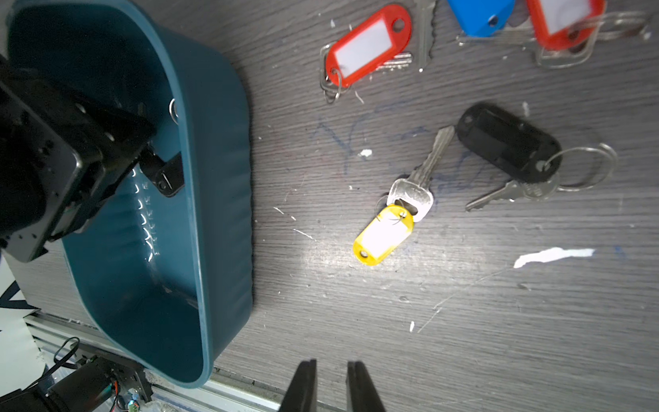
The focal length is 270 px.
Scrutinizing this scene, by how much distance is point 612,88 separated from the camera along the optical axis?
11.1 centimetres

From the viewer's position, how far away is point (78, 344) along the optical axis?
0.46 m

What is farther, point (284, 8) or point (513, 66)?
point (284, 8)

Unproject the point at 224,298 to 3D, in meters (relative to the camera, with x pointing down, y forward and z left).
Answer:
(0.062, 0.190, 0.074)

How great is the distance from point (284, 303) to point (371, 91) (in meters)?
0.18

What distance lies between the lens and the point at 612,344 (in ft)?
0.43

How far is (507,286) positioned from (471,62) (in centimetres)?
11.4

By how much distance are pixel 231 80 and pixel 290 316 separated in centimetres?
17.9

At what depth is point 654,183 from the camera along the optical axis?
0.366 ft

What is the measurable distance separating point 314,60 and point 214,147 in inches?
3.04

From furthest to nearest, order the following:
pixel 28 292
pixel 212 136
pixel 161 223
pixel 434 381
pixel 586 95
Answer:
pixel 28 292, pixel 161 223, pixel 434 381, pixel 212 136, pixel 586 95

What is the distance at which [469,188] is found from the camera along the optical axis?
14.5cm

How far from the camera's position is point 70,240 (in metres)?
0.23

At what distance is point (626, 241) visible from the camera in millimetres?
120

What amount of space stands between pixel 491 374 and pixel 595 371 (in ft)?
0.17

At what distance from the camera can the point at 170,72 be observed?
0.422 feet

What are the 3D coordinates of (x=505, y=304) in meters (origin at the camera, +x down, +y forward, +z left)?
(0.054, 0.151, -0.104)

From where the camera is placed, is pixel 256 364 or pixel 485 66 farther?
pixel 256 364

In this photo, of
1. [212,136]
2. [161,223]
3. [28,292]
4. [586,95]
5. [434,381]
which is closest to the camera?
[586,95]

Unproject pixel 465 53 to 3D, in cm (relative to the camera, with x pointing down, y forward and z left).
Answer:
(-6.9, 13.2, -6.7)

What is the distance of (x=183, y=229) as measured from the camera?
0.846ft

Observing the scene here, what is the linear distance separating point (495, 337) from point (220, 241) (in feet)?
0.60
